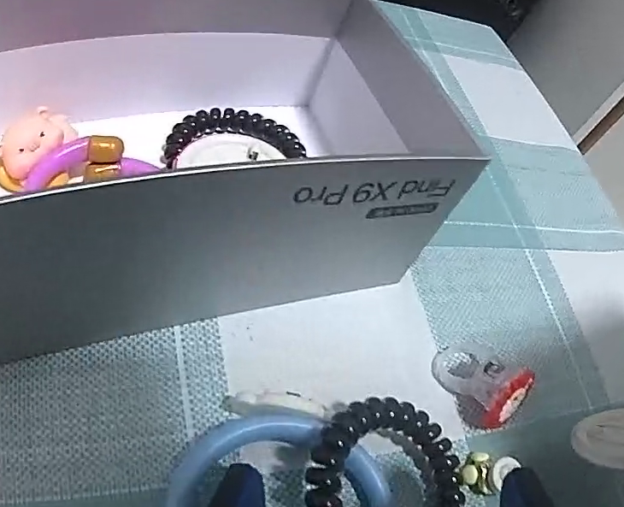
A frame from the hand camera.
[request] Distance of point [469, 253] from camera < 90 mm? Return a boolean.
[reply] false
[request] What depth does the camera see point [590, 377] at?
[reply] about 182 mm
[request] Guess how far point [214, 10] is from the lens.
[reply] about 170 mm
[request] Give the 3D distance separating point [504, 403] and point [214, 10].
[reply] about 163 mm
